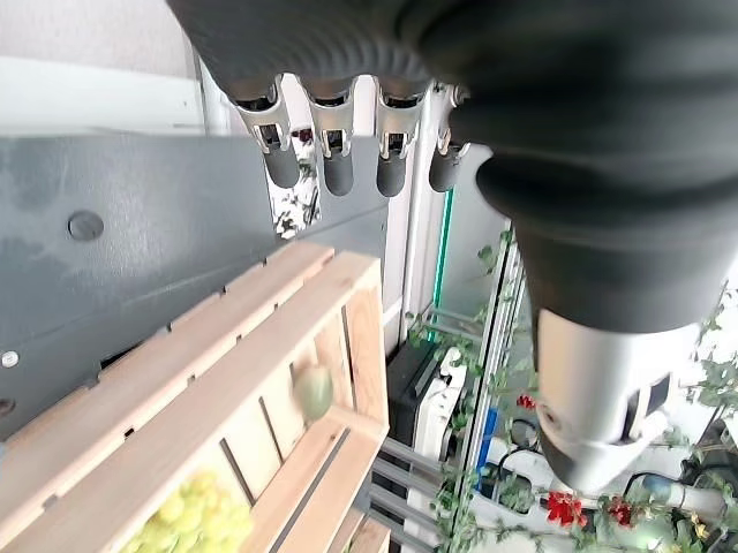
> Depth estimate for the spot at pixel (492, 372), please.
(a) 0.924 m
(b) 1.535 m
a
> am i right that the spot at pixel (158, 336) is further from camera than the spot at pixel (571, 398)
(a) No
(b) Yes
b
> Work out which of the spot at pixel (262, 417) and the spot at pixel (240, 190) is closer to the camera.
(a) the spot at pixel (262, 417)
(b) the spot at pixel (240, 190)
b
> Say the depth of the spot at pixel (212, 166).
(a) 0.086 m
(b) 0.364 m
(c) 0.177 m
b
